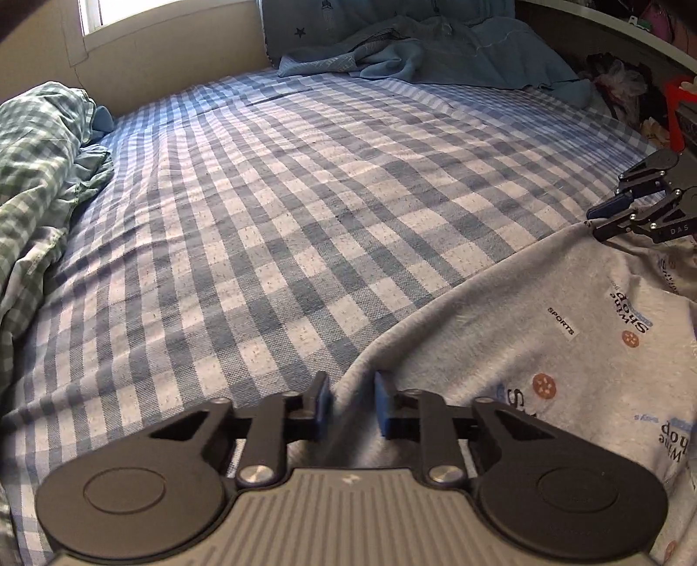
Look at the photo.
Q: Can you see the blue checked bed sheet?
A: Yes.
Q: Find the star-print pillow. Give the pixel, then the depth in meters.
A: column 304, row 26, 0.694 m
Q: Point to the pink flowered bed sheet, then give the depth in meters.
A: This image doesn't seem to have a pink flowered bed sheet in it.
